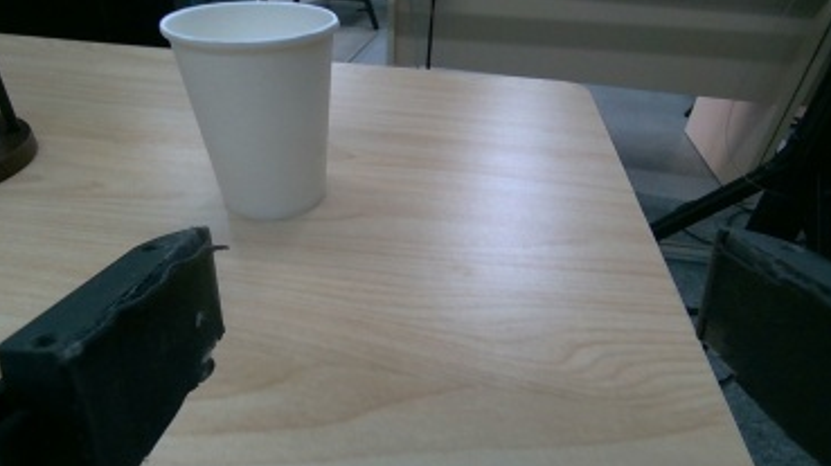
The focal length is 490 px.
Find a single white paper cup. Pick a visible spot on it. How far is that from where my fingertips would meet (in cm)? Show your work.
Where the fingertips would meet: pixel (456, 244), depth ≈ 11.2 cm
Single white paper cup: pixel (253, 104), depth ≈ 20.5 cm
Forward = object depth − fingertip depth = 20.5 − 11.2 = 9.3 cm
Right of the fingertips ≈ -7.7 cm
Down from the fingertips ≈ -5.3 cm
Total distance = √(forward² + right² + down²) = √(9.3² + (-7.7)² + (-5.3)²) = 13.2 cm
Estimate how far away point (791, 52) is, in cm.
133.8
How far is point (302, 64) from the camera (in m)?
0.205
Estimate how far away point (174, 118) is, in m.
0.344
